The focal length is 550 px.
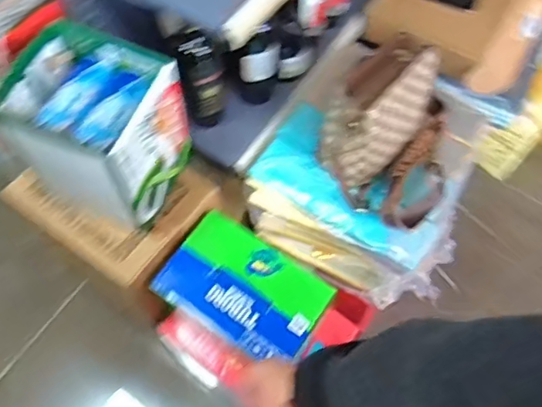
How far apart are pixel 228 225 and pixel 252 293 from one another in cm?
12.5

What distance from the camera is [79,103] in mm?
812

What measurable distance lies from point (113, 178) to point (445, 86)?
2.268 feet

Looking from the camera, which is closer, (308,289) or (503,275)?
(308,289)

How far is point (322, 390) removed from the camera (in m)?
0.54

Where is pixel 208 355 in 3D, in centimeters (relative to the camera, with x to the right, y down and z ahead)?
(-12.6, 30.3, 112.9)

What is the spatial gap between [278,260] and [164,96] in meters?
0.35

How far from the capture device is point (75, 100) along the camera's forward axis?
81.1 cm

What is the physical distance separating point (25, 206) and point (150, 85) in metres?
0.35

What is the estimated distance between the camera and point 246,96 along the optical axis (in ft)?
3.37

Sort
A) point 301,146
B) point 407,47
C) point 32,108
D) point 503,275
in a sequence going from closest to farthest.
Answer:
point 32,108 → point 407,47 → point 301,146 → point 503,275

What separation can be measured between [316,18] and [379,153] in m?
0.30

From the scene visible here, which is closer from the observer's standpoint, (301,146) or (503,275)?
(301,146)

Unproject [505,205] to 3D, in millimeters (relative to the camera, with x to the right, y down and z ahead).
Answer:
(959, 9, 2258)

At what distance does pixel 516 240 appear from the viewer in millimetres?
2321

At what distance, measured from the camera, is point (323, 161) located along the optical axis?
95.4cm

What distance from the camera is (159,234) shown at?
3.092 ft

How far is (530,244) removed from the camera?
230.1 cm

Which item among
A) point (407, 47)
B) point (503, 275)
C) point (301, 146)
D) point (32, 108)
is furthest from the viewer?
point (503, 275)

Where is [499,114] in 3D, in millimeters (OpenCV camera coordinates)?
(474, -185, 1136)

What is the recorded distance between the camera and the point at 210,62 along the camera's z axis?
924mm

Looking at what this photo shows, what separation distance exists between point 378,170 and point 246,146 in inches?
10.20

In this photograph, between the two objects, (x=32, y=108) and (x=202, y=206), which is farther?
(x=202, y=206)
